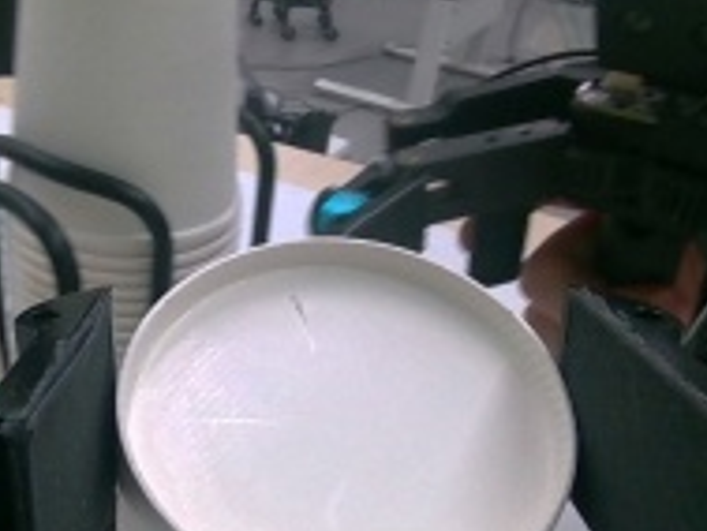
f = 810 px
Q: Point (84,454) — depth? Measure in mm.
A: about 82mm
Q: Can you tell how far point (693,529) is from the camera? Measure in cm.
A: about 7.4cm
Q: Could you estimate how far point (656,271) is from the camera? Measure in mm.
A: about 232mm
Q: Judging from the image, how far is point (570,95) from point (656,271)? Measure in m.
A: about 0.055m
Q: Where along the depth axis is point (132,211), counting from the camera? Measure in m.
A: about 0.214m
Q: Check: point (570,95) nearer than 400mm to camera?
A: yep
